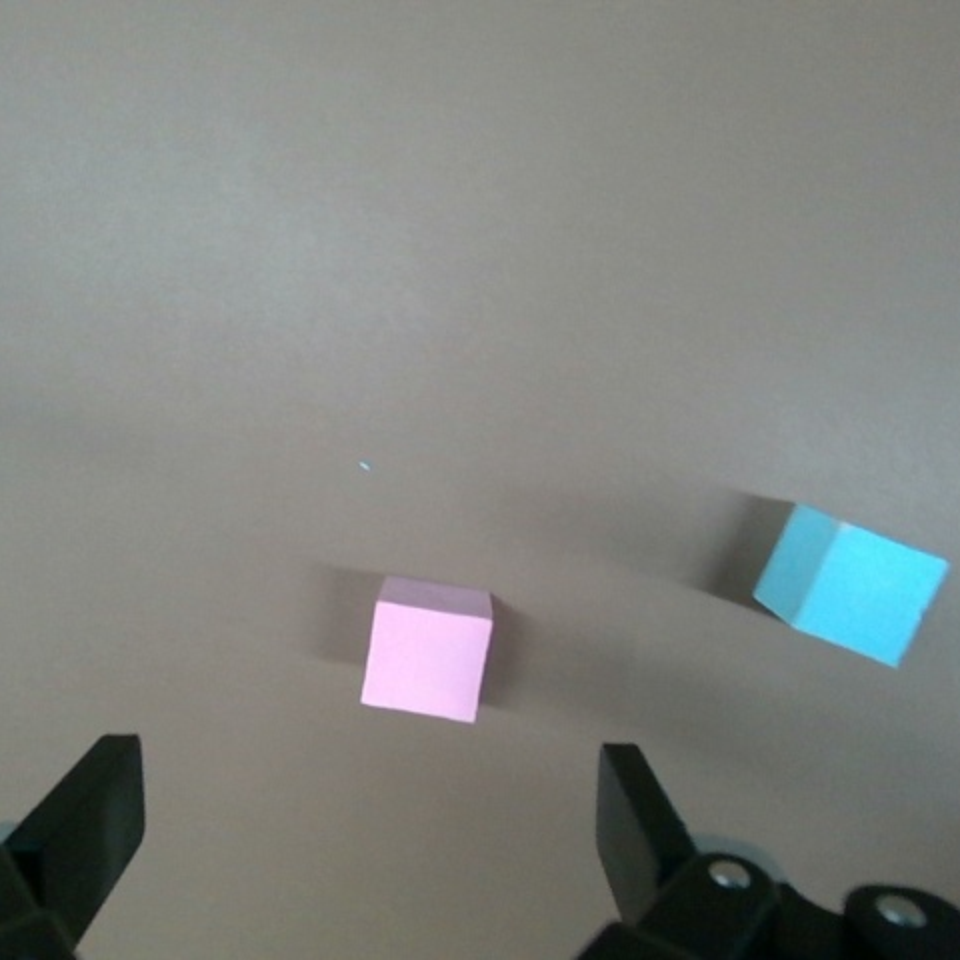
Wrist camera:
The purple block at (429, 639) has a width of 6.3 centimeters.
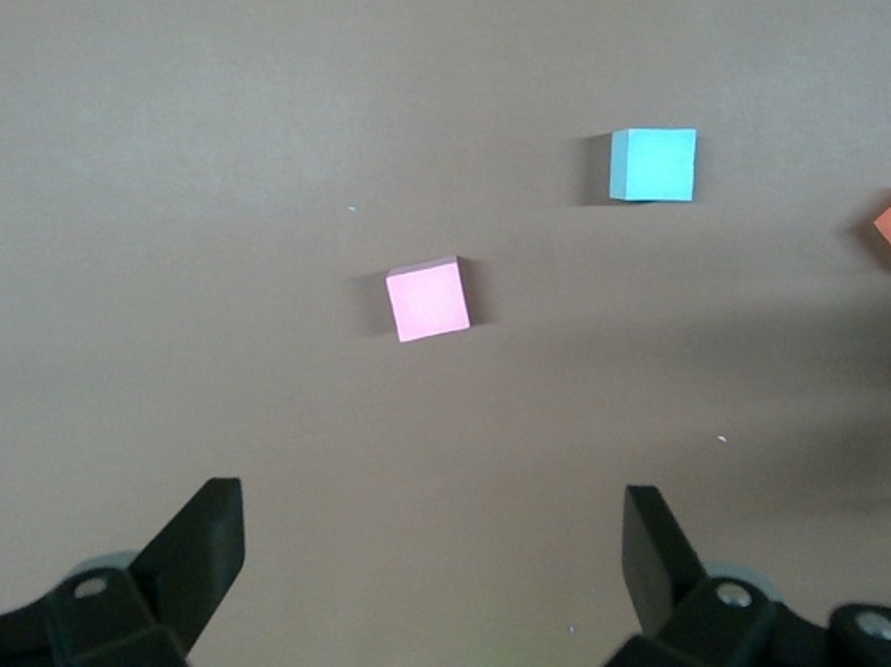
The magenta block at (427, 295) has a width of 6.2 centimeters.
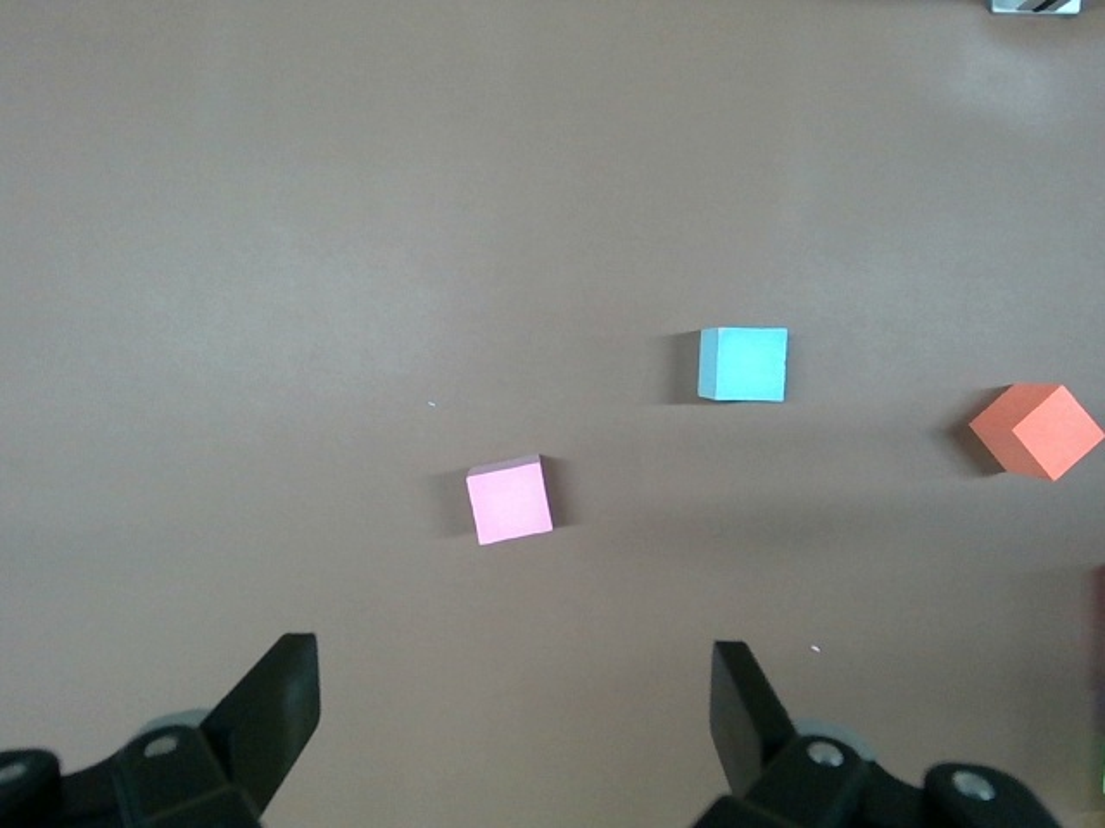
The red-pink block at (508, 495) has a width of 6.2 centimeters.
